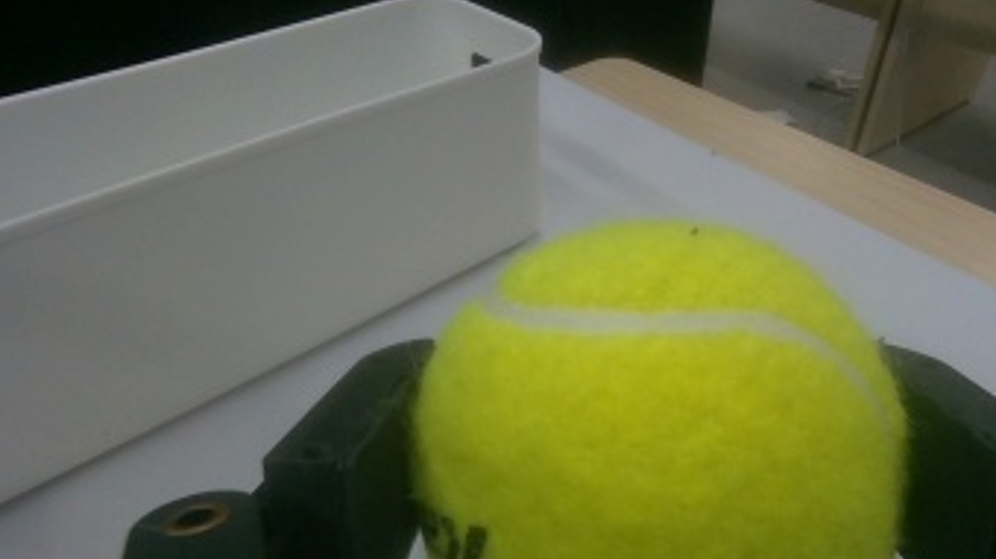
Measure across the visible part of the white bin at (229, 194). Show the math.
Real size ≈ 12.7 cm
Opposite edges: (151, 66), (292, 356)
Apparent size = √((292 - 151)² + (356 - 66)²) = 322 px
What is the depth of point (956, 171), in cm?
160.3
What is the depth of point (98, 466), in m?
0.227
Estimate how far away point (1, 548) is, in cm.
20.6
